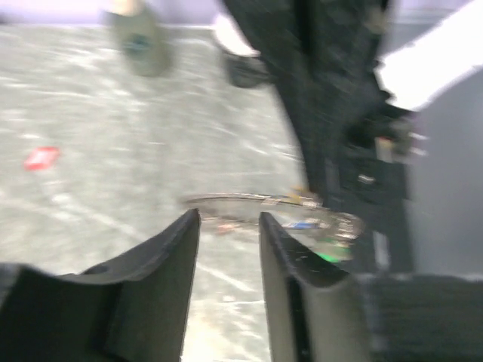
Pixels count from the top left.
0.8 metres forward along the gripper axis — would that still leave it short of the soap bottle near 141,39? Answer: no
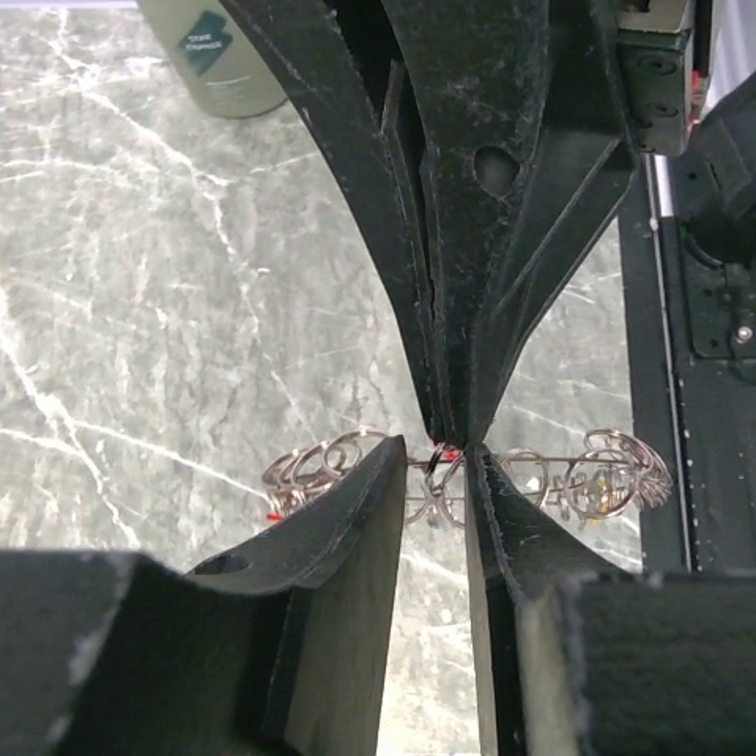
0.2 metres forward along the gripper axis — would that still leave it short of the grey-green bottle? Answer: yes
